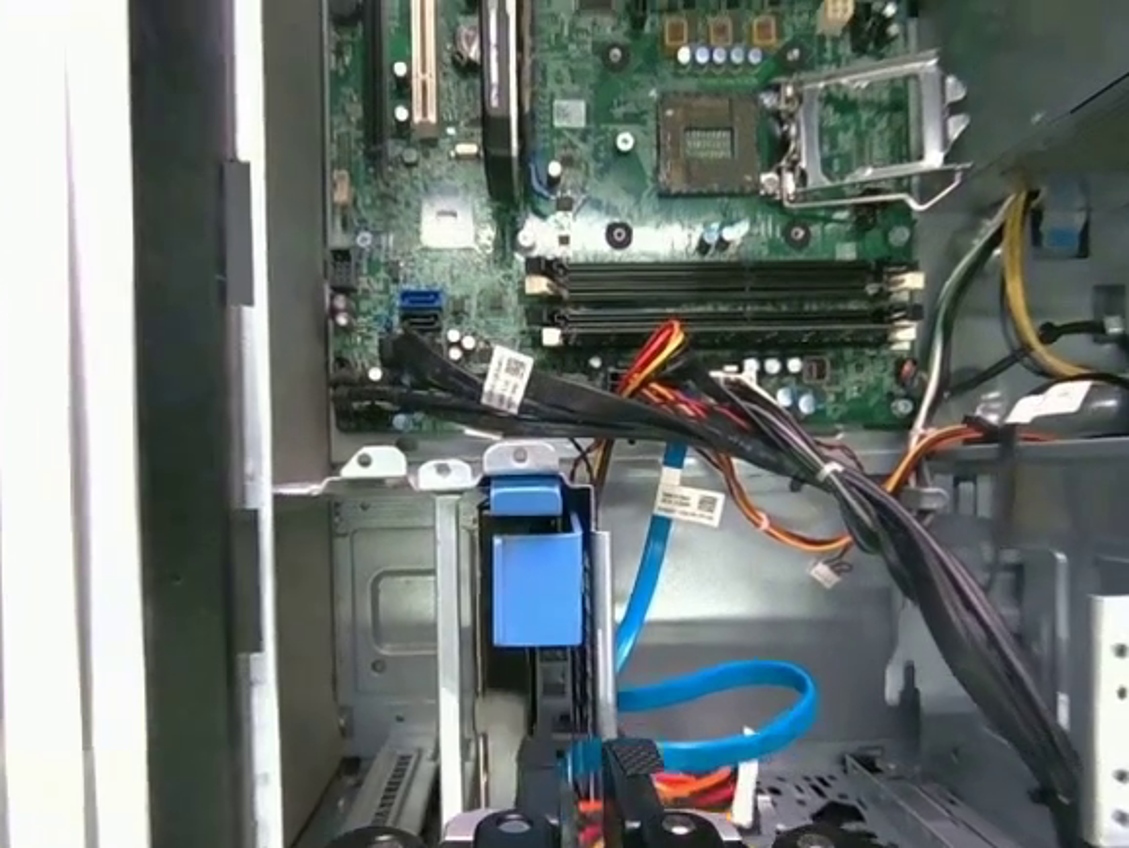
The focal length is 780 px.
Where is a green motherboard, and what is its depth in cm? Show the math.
Location: (641, 210)
Edge pixels: (329, 213), (909, 213)
Apparent size = 909 - 329 = 580 px
Real size ~ 24.1 cm
Depth = focal length * real size / apparent size = 780 * 24.1 / 580 = 32.4 cm
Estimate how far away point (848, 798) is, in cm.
30.6
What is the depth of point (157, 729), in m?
0.163
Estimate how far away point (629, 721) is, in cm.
33.7
